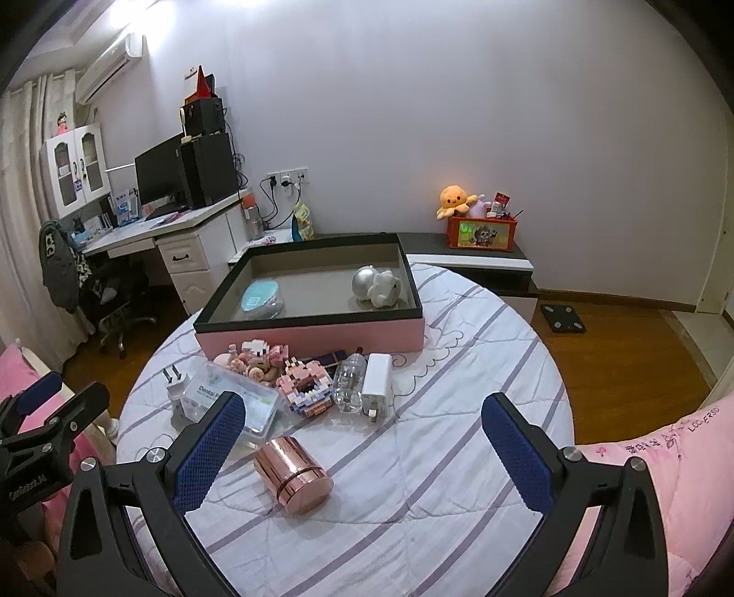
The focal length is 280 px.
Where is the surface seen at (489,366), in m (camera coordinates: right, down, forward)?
(0.143, 0.058, 0.291)

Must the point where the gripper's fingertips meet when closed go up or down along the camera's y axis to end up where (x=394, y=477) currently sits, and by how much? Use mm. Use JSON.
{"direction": "down", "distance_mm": 97}

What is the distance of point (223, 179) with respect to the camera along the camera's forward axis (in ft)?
4.08

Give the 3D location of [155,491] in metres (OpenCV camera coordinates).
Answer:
(-0.051, 0.044, 0.046)

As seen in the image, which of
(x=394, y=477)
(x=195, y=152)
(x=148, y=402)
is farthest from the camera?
(x=195, y=152)

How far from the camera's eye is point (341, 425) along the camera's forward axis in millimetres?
255

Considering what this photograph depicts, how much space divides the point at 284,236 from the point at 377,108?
2.751 feet

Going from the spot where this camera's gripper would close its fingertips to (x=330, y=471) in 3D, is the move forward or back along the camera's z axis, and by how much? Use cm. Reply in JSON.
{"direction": "forward", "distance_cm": 8.5}

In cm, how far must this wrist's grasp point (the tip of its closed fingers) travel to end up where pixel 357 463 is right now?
12.9

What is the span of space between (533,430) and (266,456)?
191 millimetres

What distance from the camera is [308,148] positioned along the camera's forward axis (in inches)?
50.33

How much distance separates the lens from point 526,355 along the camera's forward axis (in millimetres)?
295

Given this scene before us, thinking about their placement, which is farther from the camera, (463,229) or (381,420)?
(463,229)

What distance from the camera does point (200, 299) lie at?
129.0 cm

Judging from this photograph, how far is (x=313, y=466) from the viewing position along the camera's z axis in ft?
0.61

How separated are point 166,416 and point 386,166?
4.568ft

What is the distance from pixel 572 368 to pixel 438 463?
129.4 centimetres

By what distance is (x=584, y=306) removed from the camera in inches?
56.93

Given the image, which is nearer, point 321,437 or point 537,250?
point 321,437

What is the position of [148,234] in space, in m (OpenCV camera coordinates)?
(-1.065, -0.400, 1.082)

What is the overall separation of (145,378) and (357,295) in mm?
336

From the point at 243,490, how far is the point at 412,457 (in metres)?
0.15

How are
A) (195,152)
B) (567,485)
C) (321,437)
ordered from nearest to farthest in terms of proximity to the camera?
(567,485), (321,437), (195,152)

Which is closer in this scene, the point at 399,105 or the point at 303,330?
the point at 303,330

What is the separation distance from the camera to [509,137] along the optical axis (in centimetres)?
107.1

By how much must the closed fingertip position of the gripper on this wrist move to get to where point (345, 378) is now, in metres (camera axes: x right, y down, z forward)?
(-0.017, 0.025, 0.142)

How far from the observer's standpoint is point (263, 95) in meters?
1.10
